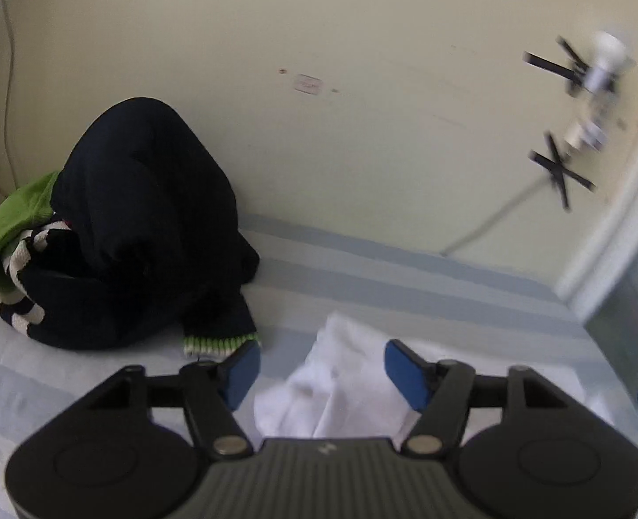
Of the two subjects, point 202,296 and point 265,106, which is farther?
point 265,106

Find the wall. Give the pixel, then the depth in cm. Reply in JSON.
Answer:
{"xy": [362, 121], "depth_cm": 45.5}

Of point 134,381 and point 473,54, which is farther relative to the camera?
point 473,54

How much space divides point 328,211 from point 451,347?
289 mm

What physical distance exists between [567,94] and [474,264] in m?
0.397

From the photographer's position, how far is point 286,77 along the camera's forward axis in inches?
16.12

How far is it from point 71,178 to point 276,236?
285mm

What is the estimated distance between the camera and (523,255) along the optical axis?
2.077ft

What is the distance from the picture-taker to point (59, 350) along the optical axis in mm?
206

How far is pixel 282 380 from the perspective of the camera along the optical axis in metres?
0.268

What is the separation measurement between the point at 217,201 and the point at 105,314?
175 mm

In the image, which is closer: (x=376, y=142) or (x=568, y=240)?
(x=376, y=142)

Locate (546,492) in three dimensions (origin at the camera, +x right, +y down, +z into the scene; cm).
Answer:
(4.0, 4.1, 3.7)

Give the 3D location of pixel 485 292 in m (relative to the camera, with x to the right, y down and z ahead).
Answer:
(0.279, 0.054, 0.506)

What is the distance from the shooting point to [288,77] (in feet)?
1.344

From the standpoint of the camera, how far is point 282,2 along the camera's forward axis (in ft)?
1.130

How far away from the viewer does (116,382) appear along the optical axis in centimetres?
8.0

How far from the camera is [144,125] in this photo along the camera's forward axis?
25.6cm

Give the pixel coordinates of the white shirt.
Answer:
[340, 390]
